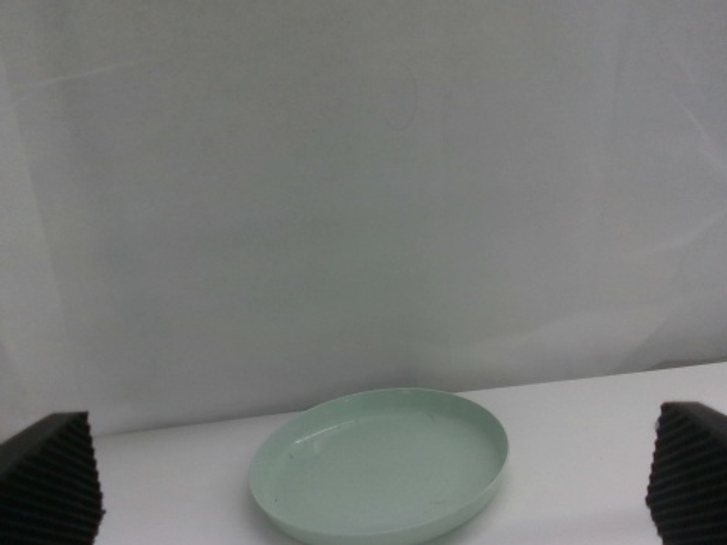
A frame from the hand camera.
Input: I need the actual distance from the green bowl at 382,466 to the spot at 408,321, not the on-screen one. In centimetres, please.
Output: 14.8 cm
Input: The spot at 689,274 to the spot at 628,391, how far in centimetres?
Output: 13.3 cm
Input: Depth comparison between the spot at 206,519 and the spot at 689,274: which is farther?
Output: the spot at 689,274
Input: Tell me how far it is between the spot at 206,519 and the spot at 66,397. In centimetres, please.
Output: 21.7 cm
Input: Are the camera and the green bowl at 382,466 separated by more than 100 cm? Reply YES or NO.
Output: NO
